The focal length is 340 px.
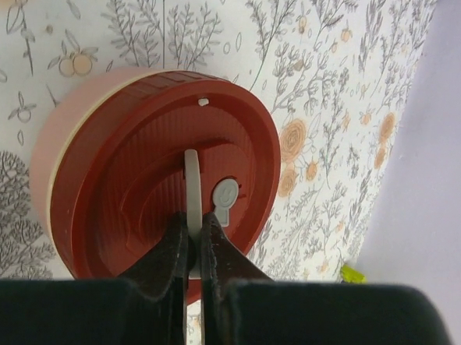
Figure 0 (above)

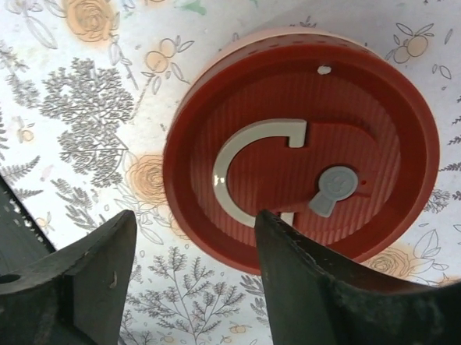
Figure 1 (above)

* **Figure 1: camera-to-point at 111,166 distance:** 22cm
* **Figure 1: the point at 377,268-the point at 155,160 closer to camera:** The point at 155,160
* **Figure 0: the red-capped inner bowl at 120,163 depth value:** 12cm
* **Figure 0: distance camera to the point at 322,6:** 28cm
